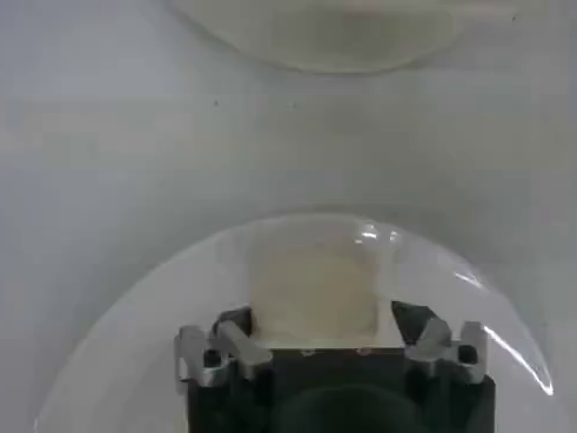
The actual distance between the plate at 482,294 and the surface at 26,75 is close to 31.2 centimetres.
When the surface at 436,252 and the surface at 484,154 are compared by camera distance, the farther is the surface at 484,154.
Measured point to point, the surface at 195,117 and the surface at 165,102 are 2.1 centimetres apart.
